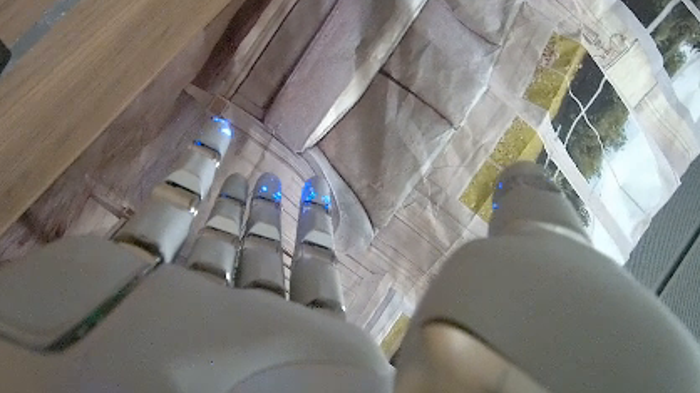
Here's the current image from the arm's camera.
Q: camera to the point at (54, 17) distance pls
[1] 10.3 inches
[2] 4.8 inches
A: [1] 10.3 inches
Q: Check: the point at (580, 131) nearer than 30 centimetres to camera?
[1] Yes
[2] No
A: [2] No
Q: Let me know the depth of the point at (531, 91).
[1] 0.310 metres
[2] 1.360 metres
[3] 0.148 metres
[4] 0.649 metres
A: [4] 0.649 metres
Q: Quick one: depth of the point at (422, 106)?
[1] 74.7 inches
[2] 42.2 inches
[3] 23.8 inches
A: [3] 23.8 inches
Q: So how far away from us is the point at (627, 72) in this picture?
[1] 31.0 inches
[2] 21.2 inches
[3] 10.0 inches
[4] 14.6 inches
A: [1] 31.0 inches
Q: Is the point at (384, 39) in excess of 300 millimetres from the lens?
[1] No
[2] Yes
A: [2] Yes
